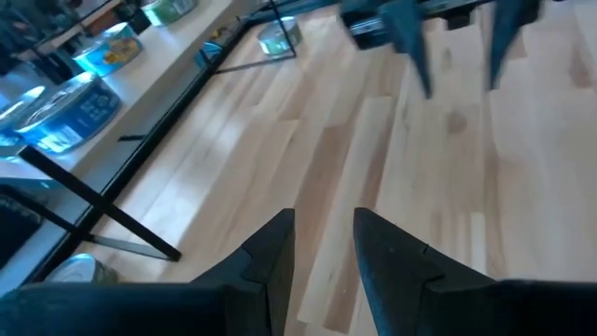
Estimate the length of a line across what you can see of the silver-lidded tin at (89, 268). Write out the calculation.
Actual span ≈ 6.7 cm
Edges: (56, 267), (113, 270)
Apparent span = √((113 - 56)² + (270 - 267)²) = 57 px
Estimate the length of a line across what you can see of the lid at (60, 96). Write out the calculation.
Actual span ≈ 8.0 cm
Edges: (17, 131), (91, 73)
Apparent span = √((91 - 17)² + (131 - 73)²) = 94 px
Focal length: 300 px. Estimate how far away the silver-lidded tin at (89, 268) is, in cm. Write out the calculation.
Distance from the camera = focal length × actual span / apparent span = 300 × 6.7 / 57 = 35.3 cm
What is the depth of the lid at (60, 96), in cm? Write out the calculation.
Distance from the camera = focal length × actual span / apparent span = 300 × 8.0 / 94 = 25.5 cm
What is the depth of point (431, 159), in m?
0.293
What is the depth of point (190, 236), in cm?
35.4
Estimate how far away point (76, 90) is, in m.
0.271
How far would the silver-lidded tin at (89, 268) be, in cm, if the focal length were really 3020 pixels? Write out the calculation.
Distance from the camera = focal length × actual span / apparent span = 3020 × 6.7 / 57 = 355.0 cm
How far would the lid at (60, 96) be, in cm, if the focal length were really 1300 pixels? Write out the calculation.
Distance from the camera = focal length × actual span / apparent span = 1300 × 8.0 / 94 = 110.6 cm
